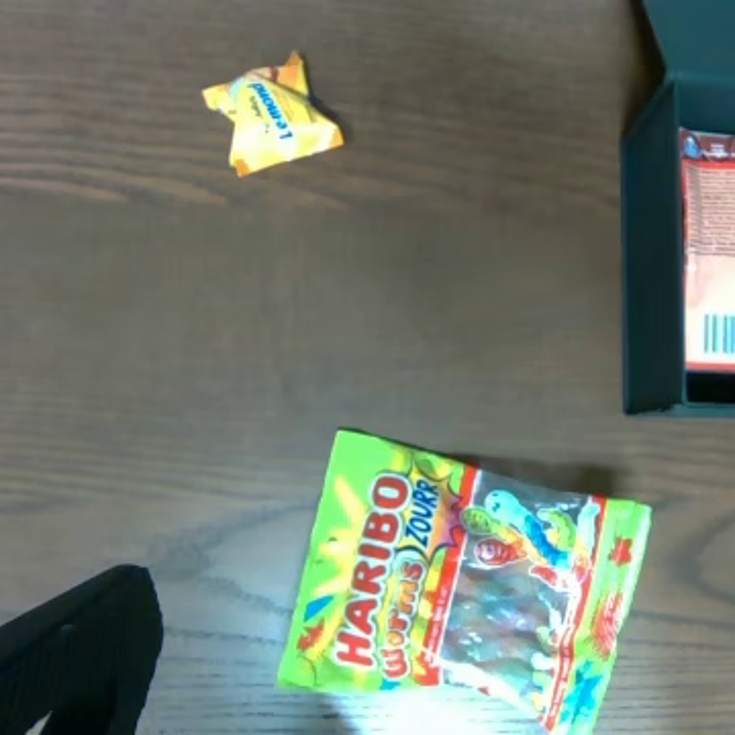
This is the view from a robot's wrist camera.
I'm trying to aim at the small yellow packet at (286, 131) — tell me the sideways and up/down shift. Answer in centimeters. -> Left by 9.9 centimeters, then up by 2.7 centimeters.
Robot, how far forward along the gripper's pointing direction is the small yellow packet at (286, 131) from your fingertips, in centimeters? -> 33.0 centimeters.
